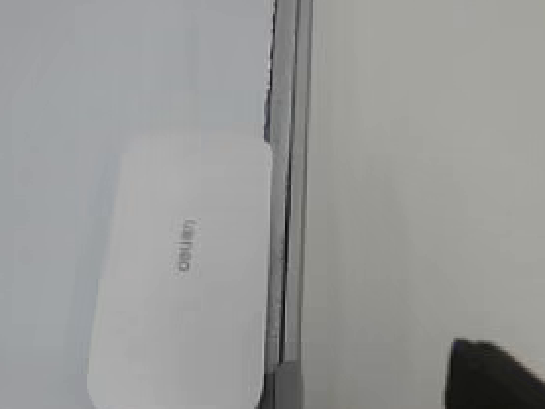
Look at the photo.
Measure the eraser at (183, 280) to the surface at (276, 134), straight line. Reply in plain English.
The actual distance between the eraser at (183, 280) and the surface at (276, 134) is close to 8.9 cm.
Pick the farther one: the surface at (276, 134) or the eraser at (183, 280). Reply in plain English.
Of the surface at (276, 134) and the eraser at (183, 280), the more distant from the viewpoint is the surface at (276, 134).
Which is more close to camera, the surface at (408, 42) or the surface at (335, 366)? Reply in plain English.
Measured from the camera, the closer of the surface at (408, 42) and the surface at (335, 366) is the surface at (335, 366).
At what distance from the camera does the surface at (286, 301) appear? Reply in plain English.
Measured from the camera, the surface at (286, 301) is 36.6 cm away.
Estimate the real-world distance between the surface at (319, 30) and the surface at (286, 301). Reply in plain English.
The estimated distance from the surface at (286, 301) to the surface at (319, 30) is 16.2 cm.
